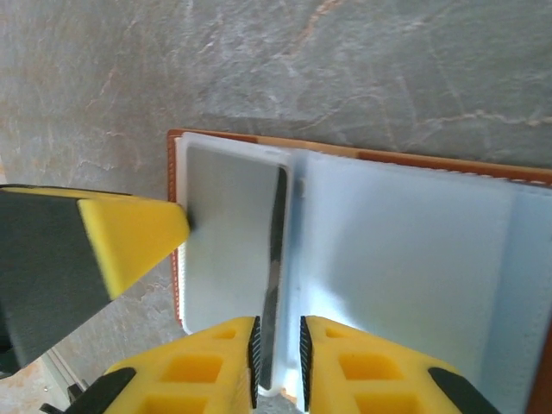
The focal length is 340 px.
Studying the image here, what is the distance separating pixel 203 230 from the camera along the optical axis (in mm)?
138

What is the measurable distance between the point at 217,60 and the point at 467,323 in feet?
0.39

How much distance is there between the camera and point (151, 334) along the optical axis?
0.764 ft

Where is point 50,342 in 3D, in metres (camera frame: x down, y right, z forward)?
(0.045, -0.074, 0.108)

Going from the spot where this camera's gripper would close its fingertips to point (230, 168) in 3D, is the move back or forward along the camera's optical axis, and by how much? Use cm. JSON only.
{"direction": "forward", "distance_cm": 2.8}

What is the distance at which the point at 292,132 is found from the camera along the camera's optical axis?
11.2cm

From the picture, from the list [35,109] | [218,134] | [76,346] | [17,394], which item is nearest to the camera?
[218,134]

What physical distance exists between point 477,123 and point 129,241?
4.37 inches

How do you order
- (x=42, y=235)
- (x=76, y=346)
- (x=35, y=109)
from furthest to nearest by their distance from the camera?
1. (x=76, y=346)
2. (x=35, y=109)
3. (x=42, y=235)

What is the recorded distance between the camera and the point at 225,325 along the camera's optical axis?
0.271 ft

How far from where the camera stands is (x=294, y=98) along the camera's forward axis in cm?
10.9

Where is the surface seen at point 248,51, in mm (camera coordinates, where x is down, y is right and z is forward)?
(-54, -11, 118)

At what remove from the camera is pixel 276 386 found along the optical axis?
125mm

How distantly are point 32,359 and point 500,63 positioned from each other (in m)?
0.15

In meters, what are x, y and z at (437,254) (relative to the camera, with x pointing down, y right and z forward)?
(0.012, 0.039, 0.082)

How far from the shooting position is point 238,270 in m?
0.13

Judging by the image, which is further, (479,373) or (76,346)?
(76,346)

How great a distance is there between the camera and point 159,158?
0.569 ft

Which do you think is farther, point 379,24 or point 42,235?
point 42,235

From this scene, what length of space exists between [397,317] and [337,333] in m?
0.02

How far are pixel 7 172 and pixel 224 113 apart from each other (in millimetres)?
466

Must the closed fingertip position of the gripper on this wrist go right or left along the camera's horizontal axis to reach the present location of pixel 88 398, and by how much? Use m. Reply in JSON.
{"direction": "left", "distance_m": 0.032}

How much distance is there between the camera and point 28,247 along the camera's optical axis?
0.348 ft

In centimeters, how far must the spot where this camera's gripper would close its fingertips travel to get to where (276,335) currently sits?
2.8

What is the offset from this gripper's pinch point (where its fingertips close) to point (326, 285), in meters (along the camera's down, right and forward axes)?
(-0.010, 0.014, 0.013)

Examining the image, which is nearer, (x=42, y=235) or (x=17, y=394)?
(x=42, y=235)

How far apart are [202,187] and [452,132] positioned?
91 mm
